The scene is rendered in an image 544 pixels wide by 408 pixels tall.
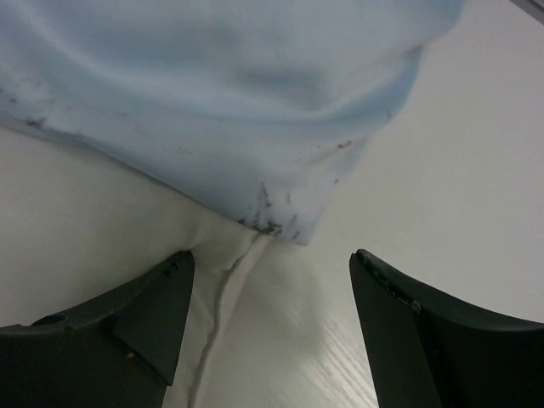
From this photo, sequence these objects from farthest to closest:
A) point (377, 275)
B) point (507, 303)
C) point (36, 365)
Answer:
point (507, 303) → point (377, 275) → point (36, 365)

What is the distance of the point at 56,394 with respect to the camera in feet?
0.20

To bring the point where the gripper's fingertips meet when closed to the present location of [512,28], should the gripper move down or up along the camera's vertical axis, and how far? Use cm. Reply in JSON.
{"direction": "up", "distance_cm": 19.1}

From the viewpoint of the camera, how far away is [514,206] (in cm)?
26.6

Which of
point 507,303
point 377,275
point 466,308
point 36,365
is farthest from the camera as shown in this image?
point 507,303

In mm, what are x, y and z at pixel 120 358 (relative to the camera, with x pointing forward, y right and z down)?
(79, -37, 36)

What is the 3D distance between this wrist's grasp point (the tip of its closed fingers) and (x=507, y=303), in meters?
0.20

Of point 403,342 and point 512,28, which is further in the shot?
point 512,28

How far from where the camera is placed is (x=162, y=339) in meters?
0.11

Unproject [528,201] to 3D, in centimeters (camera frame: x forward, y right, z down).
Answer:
(26.9, 20.5, -0.4)

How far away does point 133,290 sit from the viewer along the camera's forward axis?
9.7 cm

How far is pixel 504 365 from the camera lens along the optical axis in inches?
2.05

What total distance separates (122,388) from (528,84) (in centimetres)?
37.5

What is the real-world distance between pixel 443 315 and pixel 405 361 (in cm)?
2.2

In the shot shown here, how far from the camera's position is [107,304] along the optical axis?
8.7 centimetres

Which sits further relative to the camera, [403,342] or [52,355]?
[403,342]

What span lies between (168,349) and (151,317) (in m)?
0.02

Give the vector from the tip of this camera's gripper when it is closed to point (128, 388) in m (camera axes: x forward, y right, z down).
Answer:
(-0.065, -0.035, 0.023)

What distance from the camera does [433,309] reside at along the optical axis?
8.0 cm

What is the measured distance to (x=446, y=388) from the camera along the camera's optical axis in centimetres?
6.8

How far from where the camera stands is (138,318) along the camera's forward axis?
0.09m

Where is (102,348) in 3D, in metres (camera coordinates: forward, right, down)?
(0.071, -0.037, 0.031)

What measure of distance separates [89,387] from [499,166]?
1.021ft

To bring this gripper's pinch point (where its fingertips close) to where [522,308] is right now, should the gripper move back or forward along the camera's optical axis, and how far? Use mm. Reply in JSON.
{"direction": "forward", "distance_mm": 94}

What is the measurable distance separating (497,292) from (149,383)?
0.813 ft

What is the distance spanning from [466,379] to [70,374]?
0.07 meters

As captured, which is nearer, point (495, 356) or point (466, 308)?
point (495, 356)
